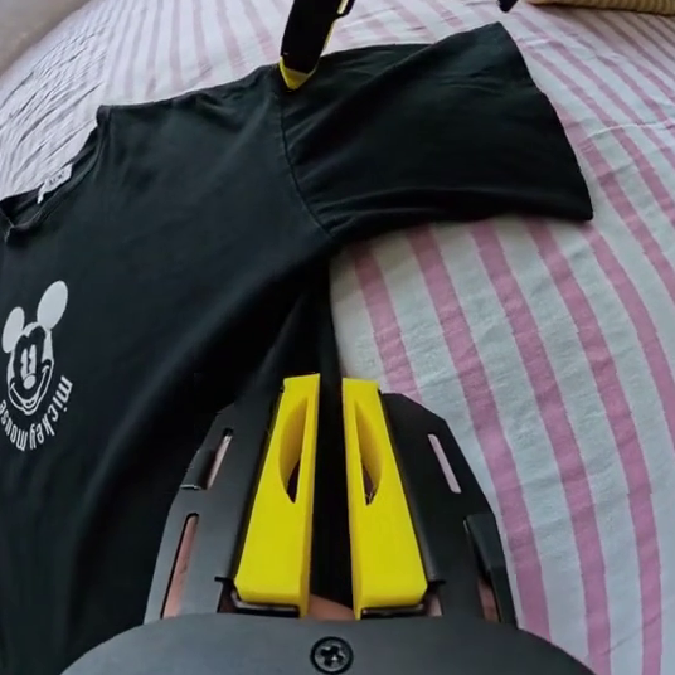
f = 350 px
depth reading for pixel 315,350 (inches): 9.2
which nearer pixel 160,236 vs pixel 438,184: pixel 438,184
pixel 364,368 camera range (inches): 9.2
